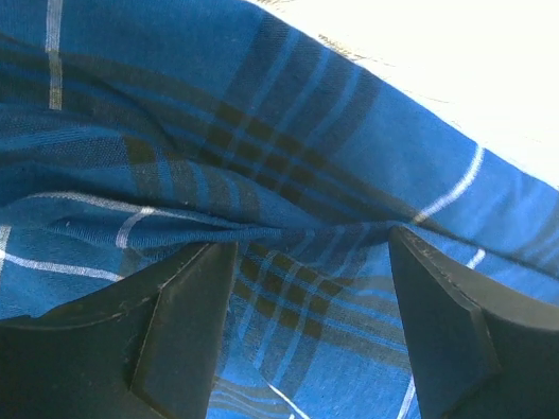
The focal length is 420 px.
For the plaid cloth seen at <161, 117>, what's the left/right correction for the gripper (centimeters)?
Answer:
Best guess: 4.6 cm left.
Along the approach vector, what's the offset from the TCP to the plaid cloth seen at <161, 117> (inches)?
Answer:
0.6 in in the pointing direction.
